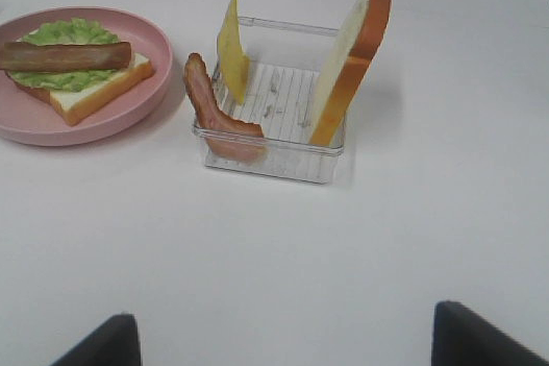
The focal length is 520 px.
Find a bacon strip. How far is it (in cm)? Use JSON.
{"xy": [19, 55], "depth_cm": 51.8}
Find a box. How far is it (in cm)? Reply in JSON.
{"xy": [287, 52], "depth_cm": 57.8}
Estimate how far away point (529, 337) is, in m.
0.39
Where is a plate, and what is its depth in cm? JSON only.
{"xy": [11, 113], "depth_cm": 50.5}
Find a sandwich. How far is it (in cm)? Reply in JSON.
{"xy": [72, 65], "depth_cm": 51.8}
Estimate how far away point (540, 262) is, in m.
0.43
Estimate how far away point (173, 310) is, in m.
0.39
